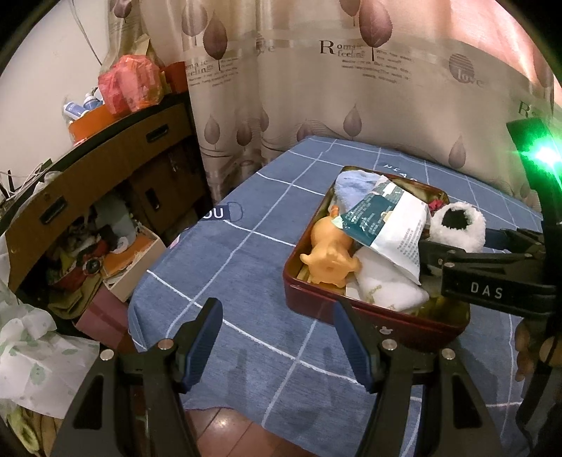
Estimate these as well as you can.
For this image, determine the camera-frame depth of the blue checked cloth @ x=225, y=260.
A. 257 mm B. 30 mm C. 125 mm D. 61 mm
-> A.
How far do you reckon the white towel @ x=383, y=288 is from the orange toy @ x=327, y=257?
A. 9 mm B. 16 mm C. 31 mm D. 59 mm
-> D.
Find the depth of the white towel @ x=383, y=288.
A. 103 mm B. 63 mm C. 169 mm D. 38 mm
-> C.
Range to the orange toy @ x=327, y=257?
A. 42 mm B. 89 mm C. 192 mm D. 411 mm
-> C.
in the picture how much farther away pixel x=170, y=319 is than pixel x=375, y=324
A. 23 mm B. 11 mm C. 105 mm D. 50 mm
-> D.
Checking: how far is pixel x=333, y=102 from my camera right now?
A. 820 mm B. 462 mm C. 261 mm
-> B.
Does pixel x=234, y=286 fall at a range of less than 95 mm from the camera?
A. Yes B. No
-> B.
